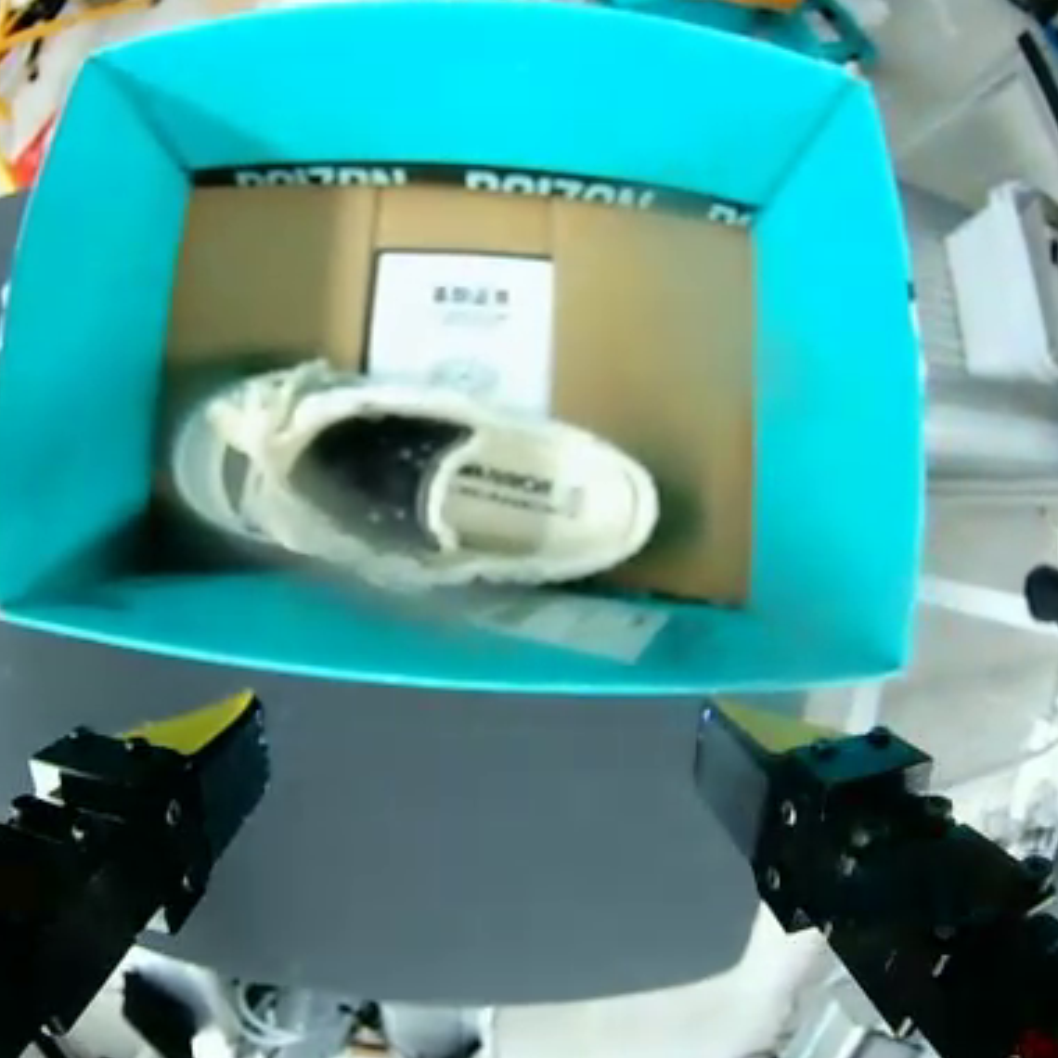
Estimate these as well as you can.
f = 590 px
What horizontal direction, left or right, takes the teal cardboard shoebox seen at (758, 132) to the sneaker in this picture? left
Would you say the sneaker is narrower than 6 in? yes
Judging by the image, which way, down or up, should the sneaker go to reach the teal cardboard shoebox? up
